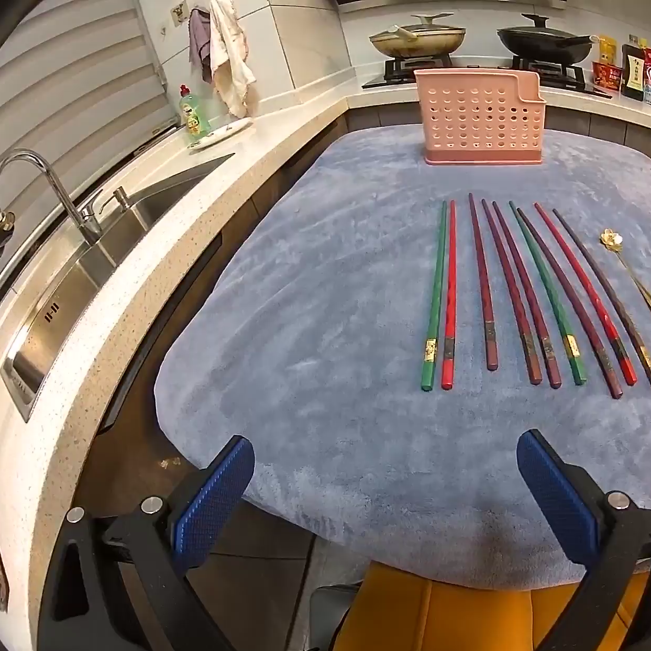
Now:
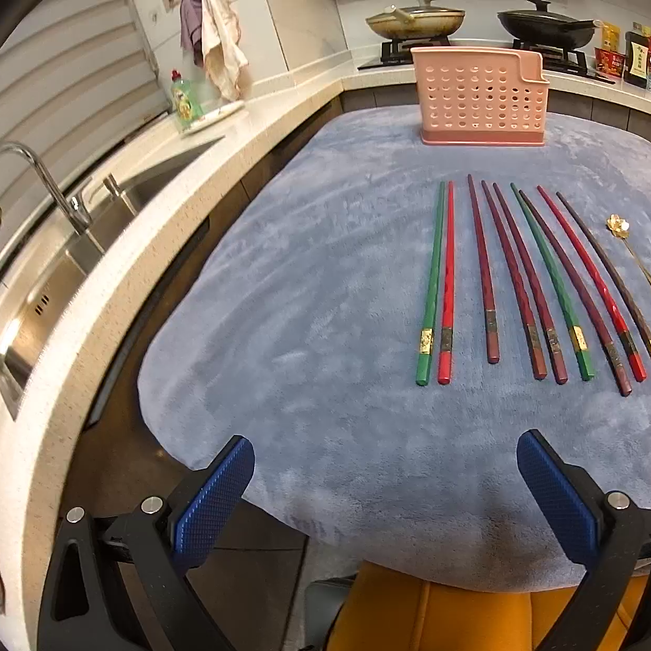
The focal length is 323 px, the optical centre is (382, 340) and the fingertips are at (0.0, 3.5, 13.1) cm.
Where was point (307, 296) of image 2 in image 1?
[318, 309]
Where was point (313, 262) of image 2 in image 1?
[324, 277]
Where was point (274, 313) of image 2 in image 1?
[287, 325]
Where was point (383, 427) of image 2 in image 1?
[390, 428]
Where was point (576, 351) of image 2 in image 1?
[569, 357]
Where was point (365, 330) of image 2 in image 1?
[373, 340]
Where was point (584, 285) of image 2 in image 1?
[578, 296]
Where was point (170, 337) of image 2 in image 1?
[186, 346]
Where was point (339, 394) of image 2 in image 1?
[349, 398]
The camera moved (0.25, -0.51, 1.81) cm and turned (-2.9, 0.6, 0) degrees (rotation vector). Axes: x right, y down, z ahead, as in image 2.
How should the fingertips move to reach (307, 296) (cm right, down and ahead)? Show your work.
Match in image 1: (318, 309)
Lens distortion: small
Corrected for the turn = (318, 309) rotated by (2.9, -0.6, 0) degrees = (314, 292)
Parallax in x = 314 - 307 = 7 px, too small to triangulate
Estimated depth: about 25.5 cm
Right of the camera: about -6.1 cm
Down from the camera: about -3.6 cm
From the fingertips = (right, down, depth) - fingertips = (-6.1, -3.6, 25.5) - (0.0, 3.5, 13.1) = (-6.1, -7.1, 12.4) cm
Between the fingers? no
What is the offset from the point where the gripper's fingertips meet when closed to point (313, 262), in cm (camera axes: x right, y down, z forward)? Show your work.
Match in image 1: (324, 277)
Lens distortion: small
Corrected for the turn = (324, 277) rotated by (2.9, -0.6, 0) degrees = (320, 260)
Parallax in x = 320 - 313 = 7 px, too small to triangulate
Estimated depth: about 27.6 cm
Right of the camera: about -6.1 cm
Down from the camera: about -6.9 cm
From the fingertips = (right, down, depth) - fingertips = (-6.1, -6.9, 27.6) - (0.0, 3.5, 13.1) = (-6.1, -10.4, 14.5) cm
Between the fingers? no
